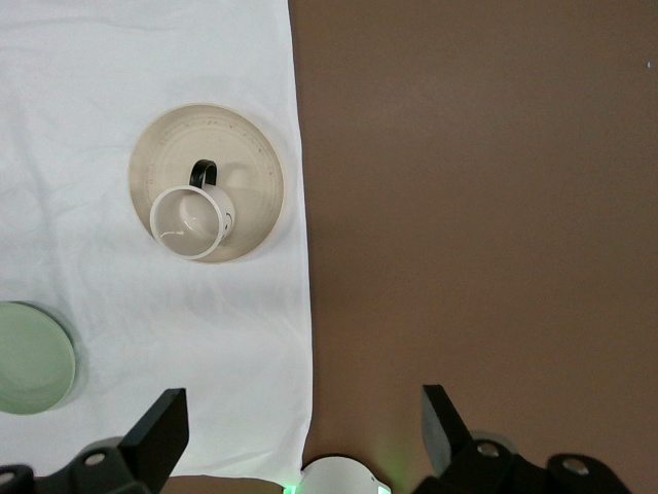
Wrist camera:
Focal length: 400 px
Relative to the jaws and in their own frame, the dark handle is 15 centimetres to the left, 12 centimetres up and 37 centimetres forward.
